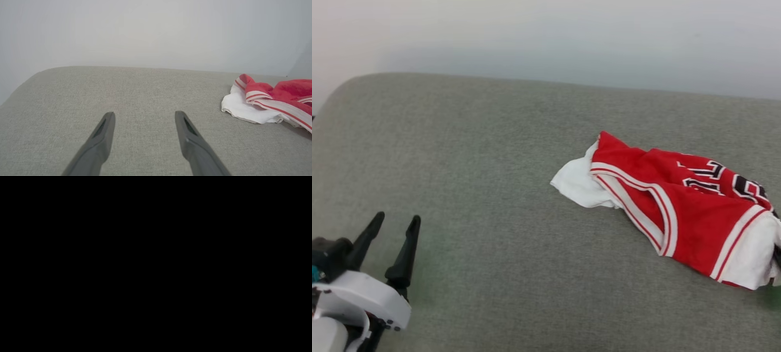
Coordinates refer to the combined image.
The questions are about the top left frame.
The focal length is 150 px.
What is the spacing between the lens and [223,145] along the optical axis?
0.709ft

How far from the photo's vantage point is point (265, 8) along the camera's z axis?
1.646ft

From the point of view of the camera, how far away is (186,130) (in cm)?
8.5

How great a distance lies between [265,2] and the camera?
48.8 cm

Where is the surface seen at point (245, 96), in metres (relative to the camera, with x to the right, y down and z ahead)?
(0.175, 0.017, 0.301)

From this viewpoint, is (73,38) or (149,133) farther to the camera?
(73,38)

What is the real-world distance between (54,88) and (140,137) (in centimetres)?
22.8

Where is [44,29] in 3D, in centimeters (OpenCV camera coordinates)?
(-35.1, -18.3, 44.3)

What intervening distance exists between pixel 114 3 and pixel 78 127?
14.52 inches

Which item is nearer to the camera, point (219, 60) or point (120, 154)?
point (120, 154)

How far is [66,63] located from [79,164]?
0.562 metres

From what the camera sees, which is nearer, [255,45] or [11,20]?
[11,20]

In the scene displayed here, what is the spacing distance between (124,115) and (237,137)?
0.181m

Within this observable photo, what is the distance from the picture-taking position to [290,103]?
27.4 centimetres

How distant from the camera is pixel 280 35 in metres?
0.573

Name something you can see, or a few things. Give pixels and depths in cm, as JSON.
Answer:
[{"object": "garment", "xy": [289, 101], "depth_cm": 27.9}]

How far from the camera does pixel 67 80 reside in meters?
0.339

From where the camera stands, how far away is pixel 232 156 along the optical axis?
0.204 m
